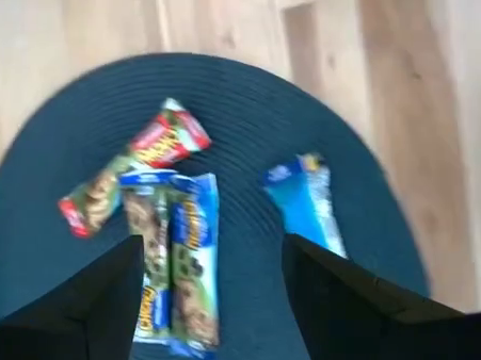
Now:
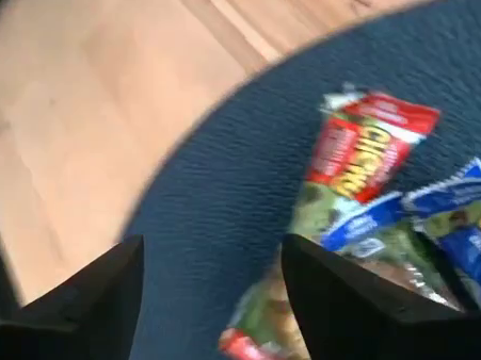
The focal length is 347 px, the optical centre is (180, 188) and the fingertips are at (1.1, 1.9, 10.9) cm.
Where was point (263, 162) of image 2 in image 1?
[117, 117]
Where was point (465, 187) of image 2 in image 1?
[192, 185]
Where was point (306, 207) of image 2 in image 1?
[121, 157]
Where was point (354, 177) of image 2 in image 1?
[149, 154]
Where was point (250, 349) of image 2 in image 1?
[71, 211]
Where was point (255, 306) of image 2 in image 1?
[80, 192]
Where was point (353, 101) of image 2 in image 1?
[178, 111]
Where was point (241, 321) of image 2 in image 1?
[73, 196]
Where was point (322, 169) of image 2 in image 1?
[138, 141]
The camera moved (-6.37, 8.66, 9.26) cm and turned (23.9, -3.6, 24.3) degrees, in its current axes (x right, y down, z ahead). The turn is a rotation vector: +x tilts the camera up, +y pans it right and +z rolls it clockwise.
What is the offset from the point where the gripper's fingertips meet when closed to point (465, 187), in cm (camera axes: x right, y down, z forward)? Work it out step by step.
Match in image 1: (192, 185)
Lens distortion: small
Without the rotation = (192, 185) rotated by (-23.9, 3.6, -24.3) degrees = (245, 323)
Parallax in x = 245 - 465 = -220 px
Pixels from centre = 245 - 180 = 65 px
Depth = (focal length · move right - pixels from centre · move ahead) / parallax = (347 · (-6.37) - 65 · 9.26) / (-220) = (-2210.39 - 601.9) / (-220) = -2812.29 / (-220) = 12.8 cm
Right of the camera ≈ 10.7 cm
Down from the camera ≈ 0.0 cm
Offset = (right, down, depth) - fingertips = (10.7, 0.0, 12.8) - (1.1, 1.9, 10.9) = (9.6, -1.9, 1.9) cm
Between the fingers? no
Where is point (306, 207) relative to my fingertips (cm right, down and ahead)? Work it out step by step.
Match in image 1: (121, 157)
Lens distortion: small
Without the rotation = (121, 157) rotated by (-23.9, 3.6, -24.3) degrees = (164, 326)
Parallax in x = 164 - 306 = -142 px
Pixels from centre = 164 - 180 = -16 px
Depth = (focal length · move right - pixels from centre · move ahead) / parallax = (347 · (-6.37) - (-16) · 9.26) / (-142) = (-2210.39 - (-148.16)) / (-142) = -2062.23 / (-142) = 14.5 cm
Right of the camera = (x - centre x) · depth / focal length = (306 - 180) · 14.5 / 347 = 5.3 cm
Down from the camera = (y - centre y) · depth / focal length = (207 - 188) · 14.5 / 347 = 0.8 cm
Offset = (right, down, depth) - fingertips = (5.3, 0.8, 14.5) - (1.1, 1.9, 10.9) = (4.2, -1.1, 3.6) cm
Between the fingers? no
